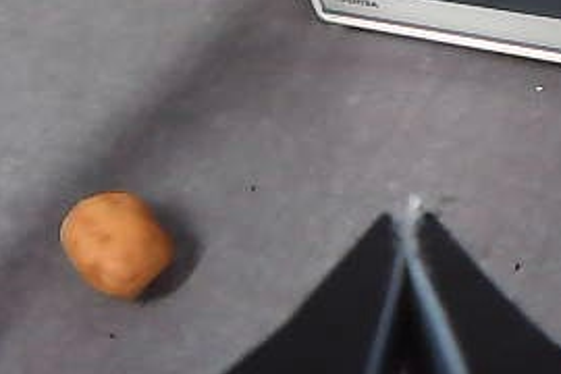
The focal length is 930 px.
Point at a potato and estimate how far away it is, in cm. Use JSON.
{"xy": [117, 246], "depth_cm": 63.1}
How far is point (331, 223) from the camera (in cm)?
66.9
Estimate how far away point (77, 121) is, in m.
0.796
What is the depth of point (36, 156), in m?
0.778
